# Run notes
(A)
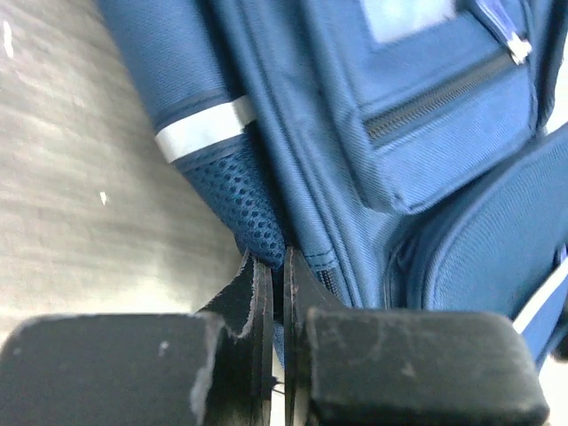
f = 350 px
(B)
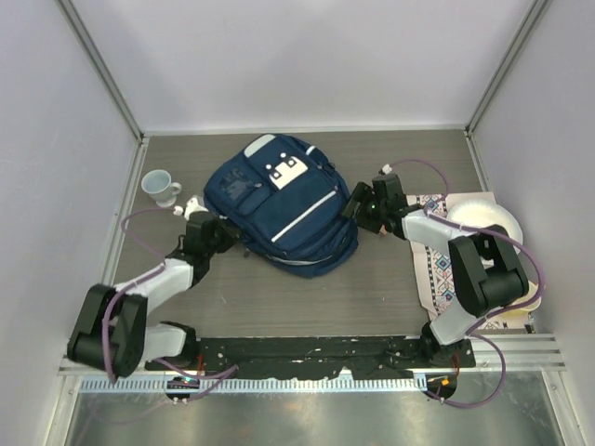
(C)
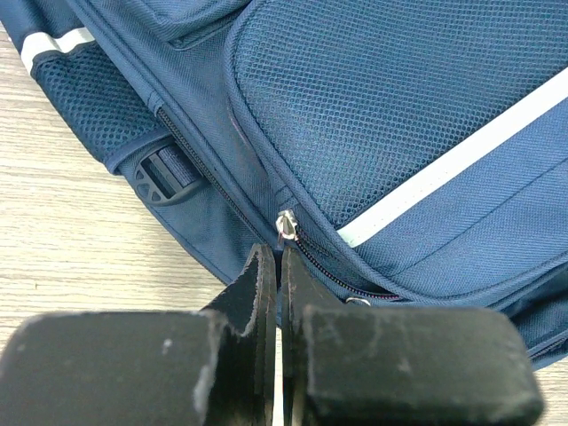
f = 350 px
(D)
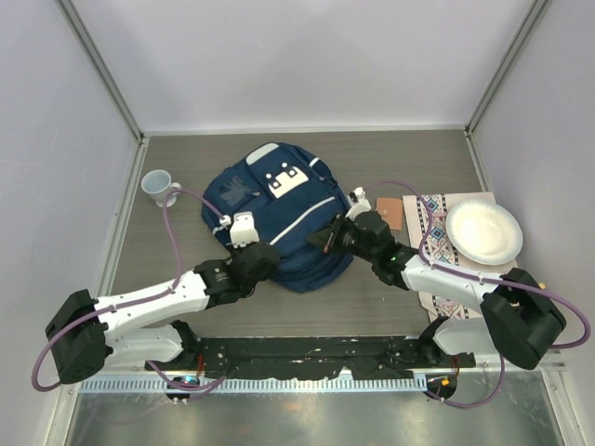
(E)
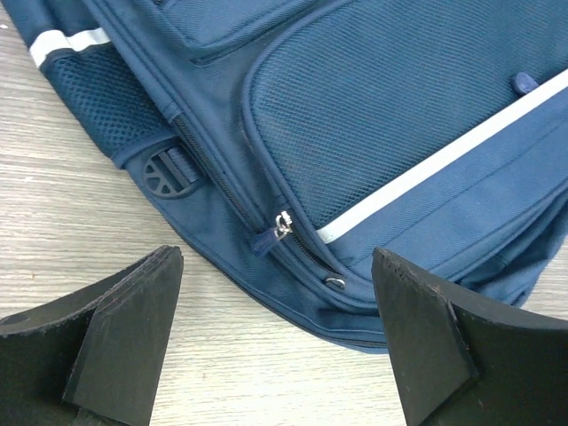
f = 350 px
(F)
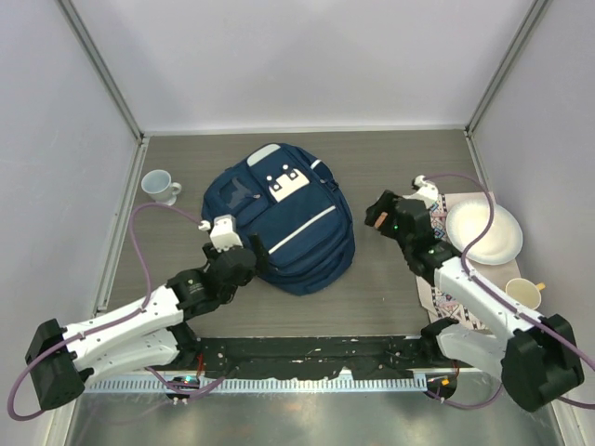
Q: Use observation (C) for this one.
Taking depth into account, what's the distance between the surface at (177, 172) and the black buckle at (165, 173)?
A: 0.007 metres.
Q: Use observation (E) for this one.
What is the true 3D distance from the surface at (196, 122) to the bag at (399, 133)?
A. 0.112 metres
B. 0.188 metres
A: A.
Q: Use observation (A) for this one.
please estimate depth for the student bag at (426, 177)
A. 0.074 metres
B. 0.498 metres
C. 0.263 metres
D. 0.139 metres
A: D.
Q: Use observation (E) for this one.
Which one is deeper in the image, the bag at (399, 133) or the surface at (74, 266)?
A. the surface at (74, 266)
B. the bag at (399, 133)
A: A.
